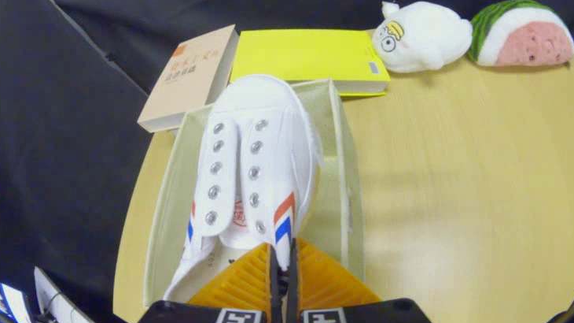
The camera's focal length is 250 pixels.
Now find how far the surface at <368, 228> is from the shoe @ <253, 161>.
It comes to 21.5 cm.
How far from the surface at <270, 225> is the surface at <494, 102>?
My estimate is 43.8 cm.
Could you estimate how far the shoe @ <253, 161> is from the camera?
About 15.4 cm from the camera.
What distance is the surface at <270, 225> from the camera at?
Looks like 13.6 cm.
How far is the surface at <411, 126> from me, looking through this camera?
I'd estimate 35.3 cm.
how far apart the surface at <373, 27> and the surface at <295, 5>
Close to 22.2 cm.
